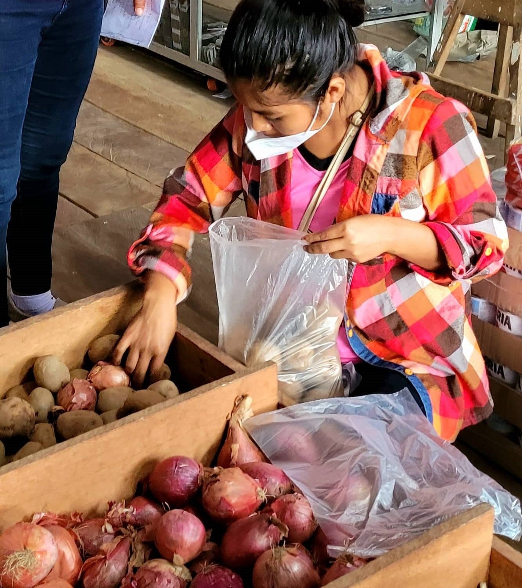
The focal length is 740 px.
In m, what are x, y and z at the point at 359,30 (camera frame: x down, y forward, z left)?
(-1.23, 3.45, -0.46)

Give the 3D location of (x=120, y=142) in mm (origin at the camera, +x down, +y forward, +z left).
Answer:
(-549, 2670, 510)

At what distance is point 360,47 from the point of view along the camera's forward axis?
1021 millimetres

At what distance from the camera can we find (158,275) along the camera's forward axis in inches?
41.3

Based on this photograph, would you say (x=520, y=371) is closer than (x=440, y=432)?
No

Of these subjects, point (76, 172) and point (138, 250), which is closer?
point (138, 250)

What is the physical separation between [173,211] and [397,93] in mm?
383

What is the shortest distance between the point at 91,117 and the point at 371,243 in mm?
2273

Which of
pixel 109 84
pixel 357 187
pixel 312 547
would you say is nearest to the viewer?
pixel 312 547

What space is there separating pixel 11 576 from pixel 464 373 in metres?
0.67

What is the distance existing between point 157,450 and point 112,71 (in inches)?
115

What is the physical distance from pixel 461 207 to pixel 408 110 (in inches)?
5.7

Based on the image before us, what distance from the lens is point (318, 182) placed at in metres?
1.06

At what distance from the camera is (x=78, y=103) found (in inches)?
53.8

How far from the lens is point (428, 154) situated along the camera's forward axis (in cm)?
95

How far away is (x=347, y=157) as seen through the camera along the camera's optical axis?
1.03 meters

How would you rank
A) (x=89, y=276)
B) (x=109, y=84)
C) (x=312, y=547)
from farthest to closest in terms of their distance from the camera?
(x=109, y=84) > (x=89, y=276) > (x=312, y=547)

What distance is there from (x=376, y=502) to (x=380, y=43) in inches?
119

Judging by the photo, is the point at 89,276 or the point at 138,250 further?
the point at 89,276

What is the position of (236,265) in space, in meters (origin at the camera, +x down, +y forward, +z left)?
(-0.04, 1.01, 0.03)

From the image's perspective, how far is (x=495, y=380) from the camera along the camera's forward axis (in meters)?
1.34

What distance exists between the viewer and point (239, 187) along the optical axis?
1173 millimetres

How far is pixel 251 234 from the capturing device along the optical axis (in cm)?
101
